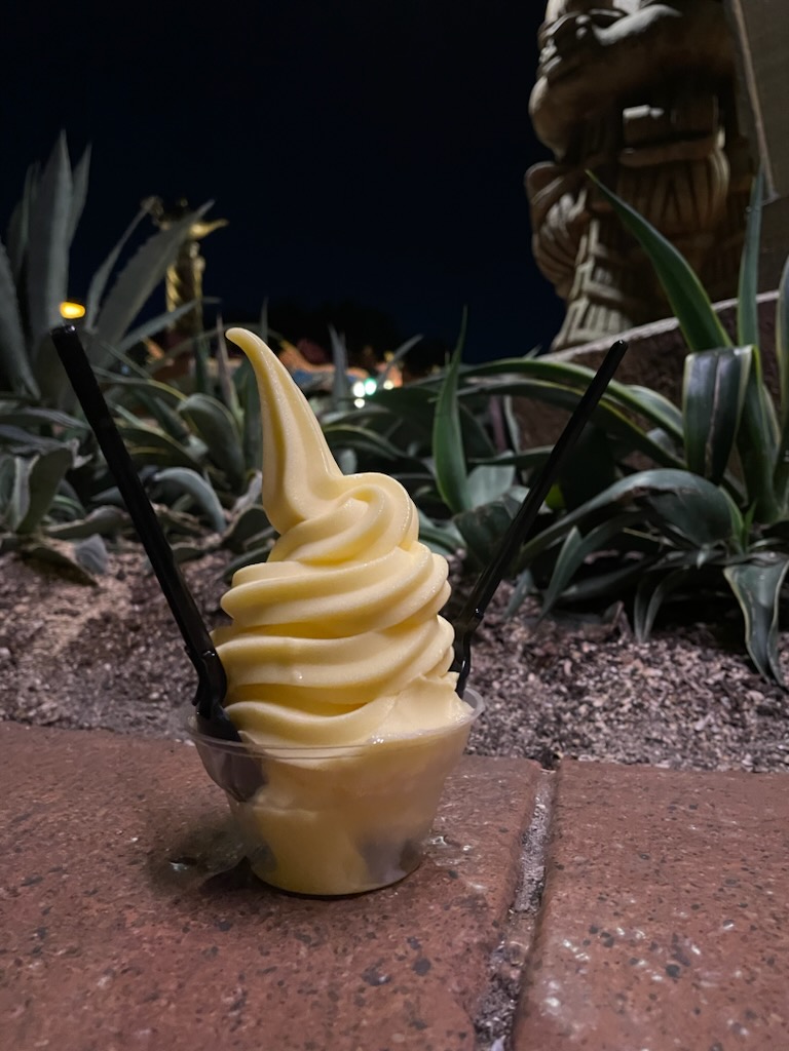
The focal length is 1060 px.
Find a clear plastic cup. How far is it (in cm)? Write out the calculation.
Pixel: (341, 806)
Edge pixels: (237, 827), (444, 781)
Span in the image = sqrt((444 - 237)^2 + (827 - 781)^2) = 212 px
Real span ≈ 6.6 cm
Depth = focal length * real span / span in the image = 1060 * 6.6 / 212 = 33.0 cm
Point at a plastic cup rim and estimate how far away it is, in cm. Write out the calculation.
Pixel: (334, 747)
Edge pixels: (194, 743), (477, 717)
Span in the image = sqrt((477 - 194)^2 + (743 - 717)^2) = 284 px
Real span ≈ 8.7 cm
Depth = focal length * real span / span in the image = 1060 * 8.7 / 284 = 32.5 cm
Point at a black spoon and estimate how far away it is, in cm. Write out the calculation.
Pixel: (167, 577)
Edge pixels: (67, 324), (248, 795)
Span in the image = sqrt((248 - 67)^2 + (795 - 324)^2) = 505 px
Real span ≈ 15.5 cm
Depth = focal length * real span / span in the image = 1060 * 15.5 / 505 = 32.5 cm
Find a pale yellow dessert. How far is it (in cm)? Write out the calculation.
Pixel: (336, 661)
Edge pixels: (252, 334), (357, 888)
Span in the image = sqrt((357 - 252)^2 + (888 - 334)^2) = 564 px
Real span ≈ 18.1 cm
Depth = focal length * real span / span in the image = 1060 * 18.1 / 564 = 34.0 cm
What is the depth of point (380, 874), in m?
0.34
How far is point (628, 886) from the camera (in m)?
0.35
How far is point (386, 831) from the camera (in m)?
0.34
